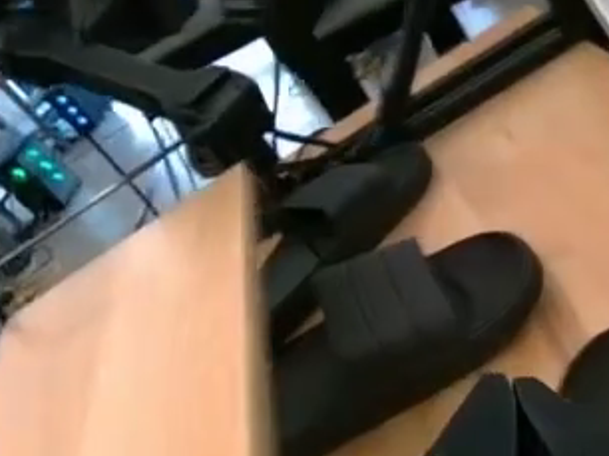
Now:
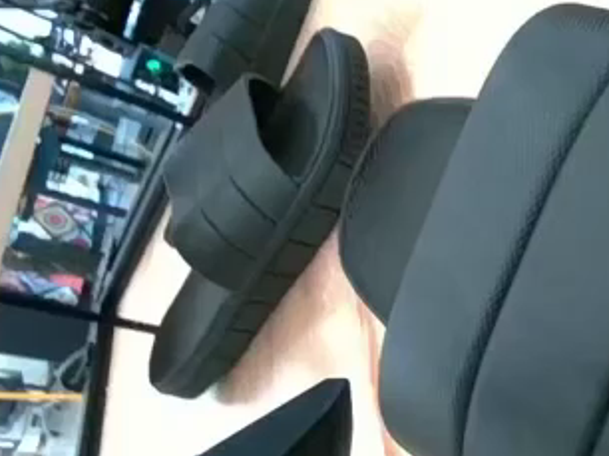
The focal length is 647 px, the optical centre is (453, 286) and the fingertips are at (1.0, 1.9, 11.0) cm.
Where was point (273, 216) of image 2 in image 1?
[436, 350]
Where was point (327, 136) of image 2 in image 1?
[505, 308]
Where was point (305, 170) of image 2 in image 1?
[476, 326]
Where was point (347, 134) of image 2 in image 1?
[520, 312]
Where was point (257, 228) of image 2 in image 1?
[417, 355]
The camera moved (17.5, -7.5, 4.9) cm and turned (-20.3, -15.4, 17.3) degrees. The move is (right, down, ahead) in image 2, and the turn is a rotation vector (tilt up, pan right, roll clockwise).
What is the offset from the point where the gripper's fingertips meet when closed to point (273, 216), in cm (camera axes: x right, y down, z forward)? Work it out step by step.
Match in image 1: (436, 350)
Lens distortion: small
Corrected for the turn = (436, 350) rotated by (20.3, 15.4, -17.3) degrees = (599, 92)
Disparity in x = 599 - 273 = 326 px
Pixels from centre = 599 - 453 = 146 px
Depth = (focal length · move right - pixels from centre · move ahead) / disparity = (647 · 17.5 - 146 · 4.9) / 326 = (11322.5 - 715.4) / 326 = 10607.1 / 326 = 32.5 cm
Right of the camera = (x - centre x) · depth / focal length = (273 - 453) · 32.5 / 647 = -9.0 cm
Down from the camera = (y - centre y) · depth / focal length = (216 - 286) · 32.5 / 647 = -3.5 cm
From the fingertips = (right, down, depth) - fingertips = (-9.0, -3.5, 32.5) - (1.0, 1.9, 11.0) = (-10.0, -5.4, 21.5) cm
Would the fingertips close on that exact spot? no
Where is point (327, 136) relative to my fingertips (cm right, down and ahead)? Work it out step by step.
Match in image 1: (505, 308)
Lens distortion: small
Corrected for the turn = (505, 308) rotated by (20.3, 15.4, -17.3) degrees = (663, 20)
Disparity in x = 663 - 327 = 336 px
Pixels from centre = 663 - 453 = 210 px
Depth = (focal length · move right - pixels from centre · move ahead) / disparity = (647 · 17.5 - 210 · 4.9) / 336 = (11322.5 - 1029) / 336 = 10293.5 / 336 = 30.6 cm
Right of the camera = (x - centre x) · depth / focal length = (327 - 453) · 30.6 / 647 = -6.0 cm
Down from the camera = (y - centre y) · depth / focal length = (136 - 286) · 30.6 / 647 = -7.1 cm
From the fingertips = (right, down, depth) - fingertips = (-6.0, -7.1, 30.6) - (1.0, 1.9, 11.0) = (-7.0, -9.0, 19.6) cm
Would the fingertips close on that exact spot? no
